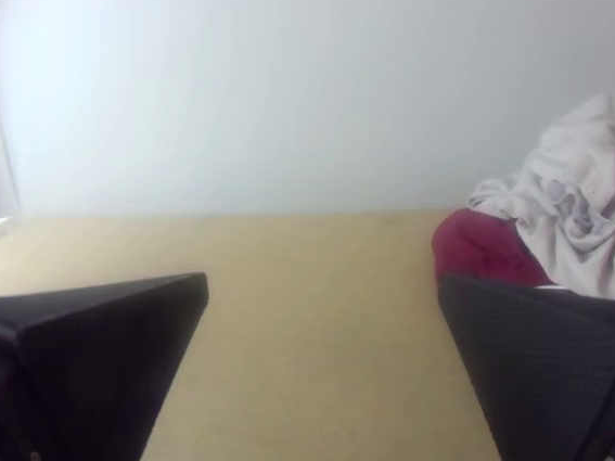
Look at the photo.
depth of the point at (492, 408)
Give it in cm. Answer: roughly 7.5cm
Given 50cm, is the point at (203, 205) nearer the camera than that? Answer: no
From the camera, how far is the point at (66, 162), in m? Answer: roughly 0.868m
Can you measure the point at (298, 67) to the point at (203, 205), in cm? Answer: roughly 35.4cm
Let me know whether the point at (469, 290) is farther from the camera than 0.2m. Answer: no
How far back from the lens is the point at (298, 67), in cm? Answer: roughly 60.2cm
